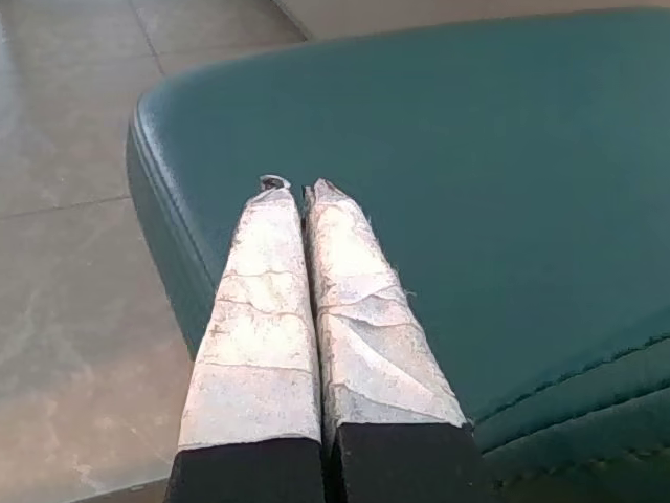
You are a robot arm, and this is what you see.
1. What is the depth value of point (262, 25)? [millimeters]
Around 2048 mm.
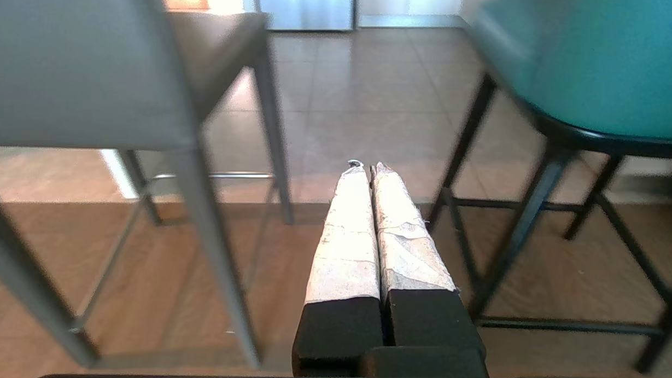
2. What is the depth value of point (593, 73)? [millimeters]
Around 360 mm.
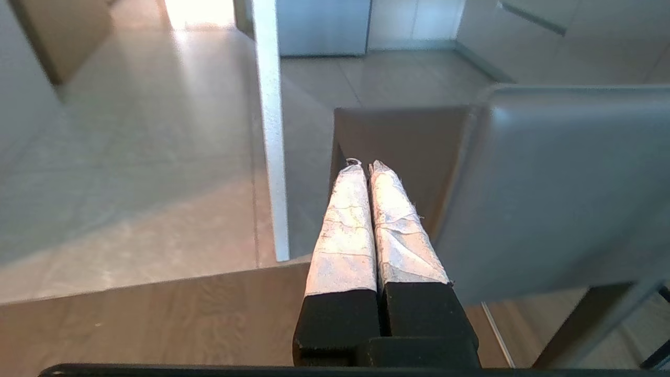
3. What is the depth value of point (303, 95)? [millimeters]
Around 1891 mm.
